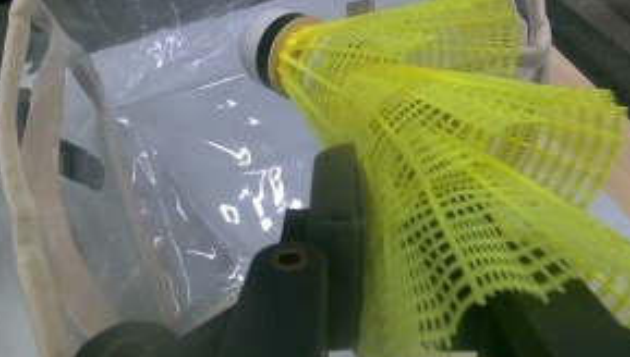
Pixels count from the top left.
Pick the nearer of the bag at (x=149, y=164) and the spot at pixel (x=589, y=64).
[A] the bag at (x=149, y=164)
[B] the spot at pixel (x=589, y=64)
A
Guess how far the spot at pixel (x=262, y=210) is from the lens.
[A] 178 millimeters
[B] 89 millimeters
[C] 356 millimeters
C
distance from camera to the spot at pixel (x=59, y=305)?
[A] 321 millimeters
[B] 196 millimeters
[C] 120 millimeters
B
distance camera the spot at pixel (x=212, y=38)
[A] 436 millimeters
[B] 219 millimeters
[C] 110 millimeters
A
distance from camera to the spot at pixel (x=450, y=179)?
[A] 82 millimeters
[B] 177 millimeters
A
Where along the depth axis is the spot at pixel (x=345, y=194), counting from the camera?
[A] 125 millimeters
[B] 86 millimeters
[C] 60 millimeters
B
